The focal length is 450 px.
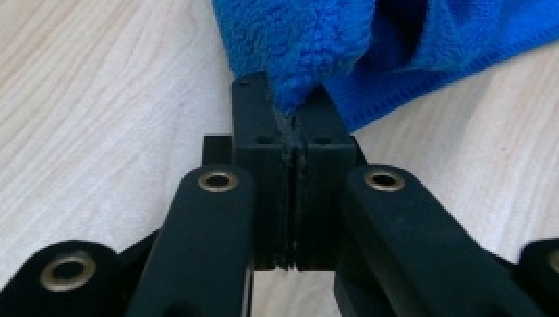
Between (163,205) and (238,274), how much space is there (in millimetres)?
94

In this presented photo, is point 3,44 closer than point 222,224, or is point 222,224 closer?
point 222,224

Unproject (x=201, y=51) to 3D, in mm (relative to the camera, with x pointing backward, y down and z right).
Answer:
(-175, -43, -31)

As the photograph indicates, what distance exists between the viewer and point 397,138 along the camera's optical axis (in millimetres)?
162

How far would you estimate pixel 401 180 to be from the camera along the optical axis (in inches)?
3.17

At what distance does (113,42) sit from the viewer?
175 mm

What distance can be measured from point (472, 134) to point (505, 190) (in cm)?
2.2

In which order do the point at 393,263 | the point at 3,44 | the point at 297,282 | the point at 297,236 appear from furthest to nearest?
the point at 3,44, the point at 297,282, the point at 297,236, the point at 393,263

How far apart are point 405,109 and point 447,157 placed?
22mm

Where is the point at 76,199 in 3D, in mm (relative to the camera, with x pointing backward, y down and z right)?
(-147, 14, -68)

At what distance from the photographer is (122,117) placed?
0.161m

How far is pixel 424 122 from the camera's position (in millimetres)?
166

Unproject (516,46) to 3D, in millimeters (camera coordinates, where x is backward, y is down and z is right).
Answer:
(-177, -43, 90)

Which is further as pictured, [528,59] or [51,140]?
[528,59]

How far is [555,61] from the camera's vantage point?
0.180m

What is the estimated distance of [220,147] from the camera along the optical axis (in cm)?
10.2

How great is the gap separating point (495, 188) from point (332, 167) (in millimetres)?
92

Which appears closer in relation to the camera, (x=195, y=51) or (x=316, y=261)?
(x=316, y=261)

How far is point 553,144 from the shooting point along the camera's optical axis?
6.44 inches

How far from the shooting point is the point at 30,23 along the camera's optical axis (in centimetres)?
17.8

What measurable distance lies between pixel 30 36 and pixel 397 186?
0.542 feet

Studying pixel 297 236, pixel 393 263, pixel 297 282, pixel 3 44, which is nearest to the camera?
pixel 393 263

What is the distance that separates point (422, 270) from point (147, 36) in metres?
0.151
